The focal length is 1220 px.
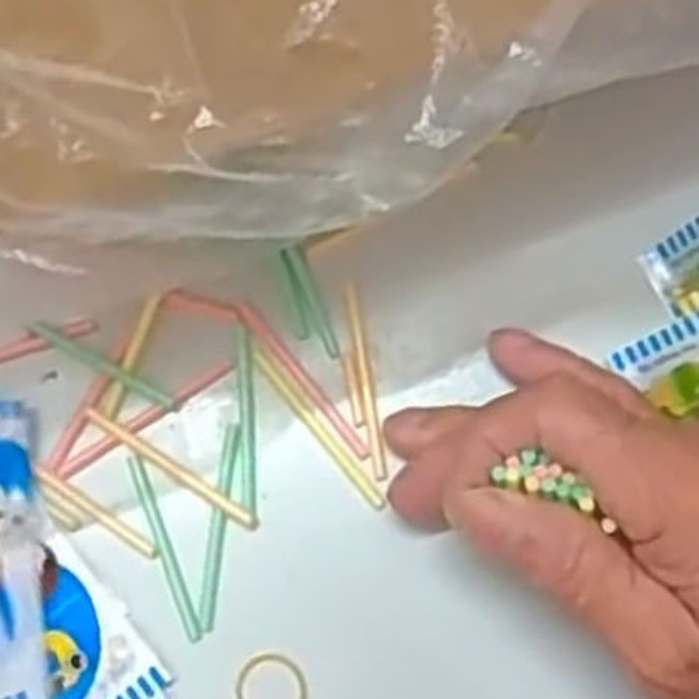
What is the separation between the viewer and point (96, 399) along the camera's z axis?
381mm

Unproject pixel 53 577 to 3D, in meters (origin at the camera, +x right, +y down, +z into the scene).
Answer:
(-0.089, 0.069, 0.372)

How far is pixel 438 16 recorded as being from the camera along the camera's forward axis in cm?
26.2

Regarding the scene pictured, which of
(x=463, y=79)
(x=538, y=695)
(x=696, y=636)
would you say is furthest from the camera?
(x=538, y=695)

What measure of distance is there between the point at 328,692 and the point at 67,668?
0.255 ft

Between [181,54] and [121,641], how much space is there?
18.3 centimetres

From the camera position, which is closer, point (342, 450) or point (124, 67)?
point (124, 67)

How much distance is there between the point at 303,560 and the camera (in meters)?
0.371

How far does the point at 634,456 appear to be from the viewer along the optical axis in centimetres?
29.7

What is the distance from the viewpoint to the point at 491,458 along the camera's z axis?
0.314 metres

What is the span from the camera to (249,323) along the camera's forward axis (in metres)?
0.383

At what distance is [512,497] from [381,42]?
12.1 cm

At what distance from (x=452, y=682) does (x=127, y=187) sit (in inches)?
7.35

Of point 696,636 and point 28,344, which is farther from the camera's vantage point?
point 28,344

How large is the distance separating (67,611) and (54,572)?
1.2cm

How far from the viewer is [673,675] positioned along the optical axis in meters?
0.299

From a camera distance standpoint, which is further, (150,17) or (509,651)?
(509,651)

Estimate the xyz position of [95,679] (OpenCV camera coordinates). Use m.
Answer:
(-0.075, 0.097, 0.364)

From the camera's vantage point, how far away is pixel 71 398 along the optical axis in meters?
0.386

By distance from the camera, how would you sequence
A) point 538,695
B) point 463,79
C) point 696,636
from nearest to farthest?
point 463,79 < point 696,636 < point 538,695

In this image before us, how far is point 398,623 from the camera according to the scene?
1.208 feet

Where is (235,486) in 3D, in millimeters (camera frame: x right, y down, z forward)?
(-35, 42, 375)

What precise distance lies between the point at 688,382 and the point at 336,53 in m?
0.168
